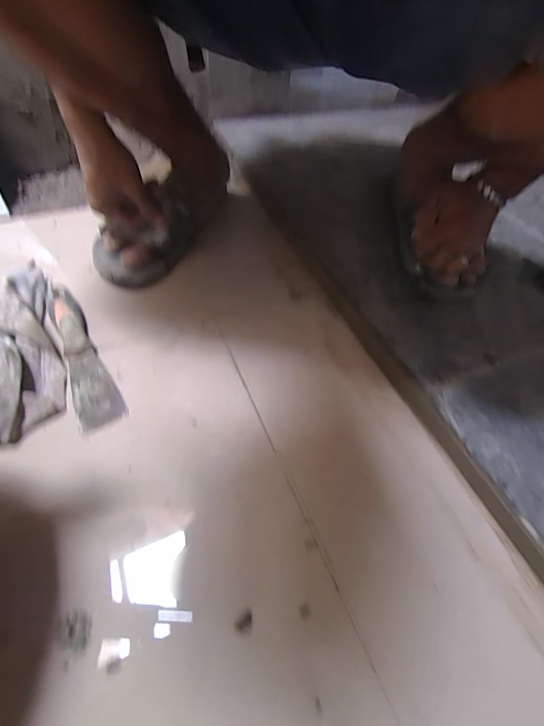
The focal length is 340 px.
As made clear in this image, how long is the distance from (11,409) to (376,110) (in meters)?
0.988

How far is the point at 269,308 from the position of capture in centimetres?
44.6

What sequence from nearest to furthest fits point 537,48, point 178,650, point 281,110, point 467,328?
point 537,48
point 178,650
point 467,328
point 281,110

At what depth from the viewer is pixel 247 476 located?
12.68 inches

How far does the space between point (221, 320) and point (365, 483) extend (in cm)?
25.6

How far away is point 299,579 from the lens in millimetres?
278

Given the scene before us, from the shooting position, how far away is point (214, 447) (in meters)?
0.339

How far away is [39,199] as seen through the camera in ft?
2.000

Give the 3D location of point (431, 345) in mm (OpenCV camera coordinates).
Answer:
(189, -21, 399)

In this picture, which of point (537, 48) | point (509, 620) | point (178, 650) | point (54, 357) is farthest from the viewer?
point (54, 357)

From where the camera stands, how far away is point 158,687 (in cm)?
23.5

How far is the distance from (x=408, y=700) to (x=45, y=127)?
0.907 m

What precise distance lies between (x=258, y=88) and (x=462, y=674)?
921 millimetres

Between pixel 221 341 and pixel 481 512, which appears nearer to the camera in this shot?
pixel 481 512

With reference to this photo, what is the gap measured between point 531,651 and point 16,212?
0.870 meters

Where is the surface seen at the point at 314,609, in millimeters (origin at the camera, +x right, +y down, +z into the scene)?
(34, 195, 267)

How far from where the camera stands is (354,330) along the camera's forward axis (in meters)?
0.423

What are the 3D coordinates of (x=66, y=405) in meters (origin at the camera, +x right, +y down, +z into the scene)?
(-0.213, 0.043, 0.348)

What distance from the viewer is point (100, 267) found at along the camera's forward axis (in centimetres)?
44.9

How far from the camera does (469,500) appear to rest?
32.0cm

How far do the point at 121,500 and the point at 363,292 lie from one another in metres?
0.364

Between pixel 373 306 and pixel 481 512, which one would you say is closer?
pixel 481 512

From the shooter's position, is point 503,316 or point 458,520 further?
point 503,316
